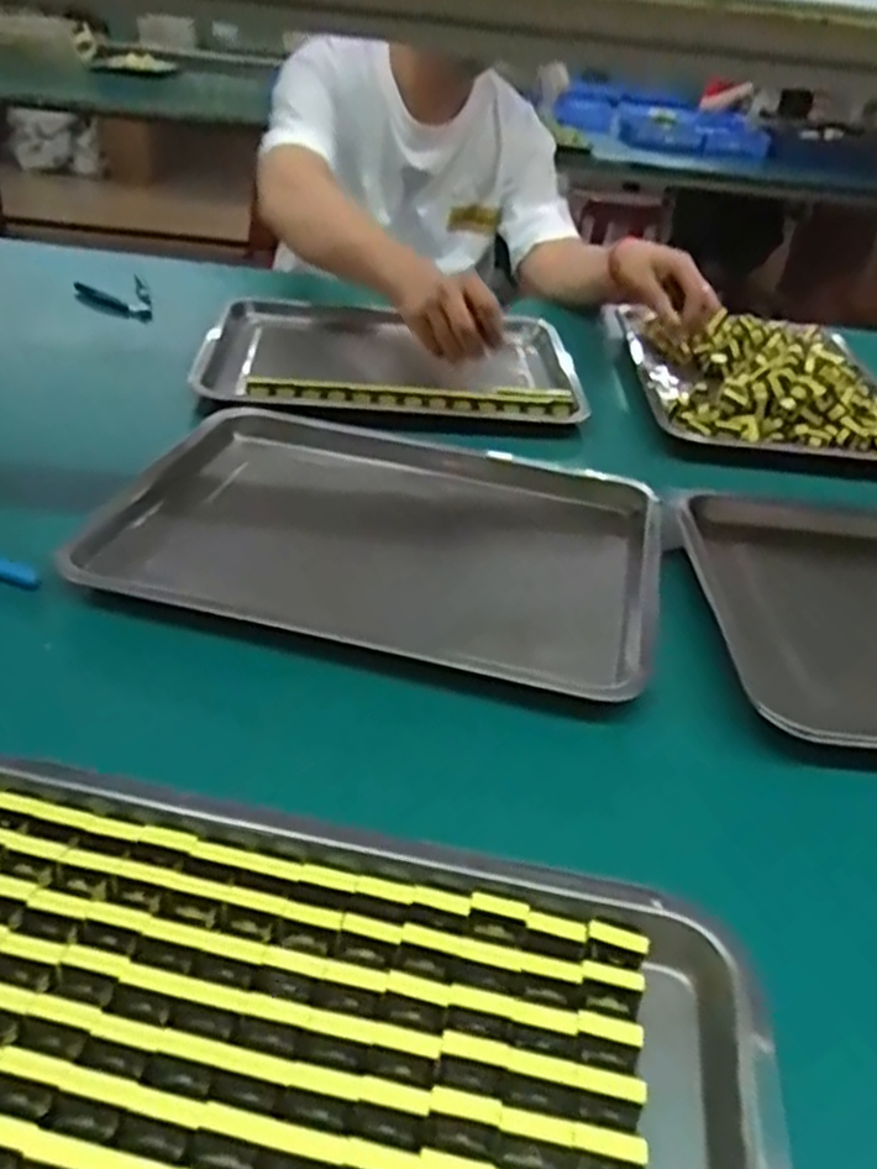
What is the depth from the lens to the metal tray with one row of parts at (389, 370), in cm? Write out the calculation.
Opposite edges: (199, 349), (579, 378)
Actual size across the line of sight: about 42.8 cm
Size in pixels = sqrt((579 - 199)^2 + (378 - 349)^2) = 381 px
Focal length: about 870 px
Depth = focal length * actual size / size in pixels = 870 * 42.8 / 381 = 97.7 cm
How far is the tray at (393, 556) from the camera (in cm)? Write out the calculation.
Opposite edges: (83, 529), (651, 658)
Actual size across the line of sight: about 44.6 cm
Size in pixels = sqrt((651 - 83)^2 + (658 - 529)^2) = 582 px
Depth = focal length * actual size / size in pixels = 870 * 44.6 / 582 = 66.7 cm
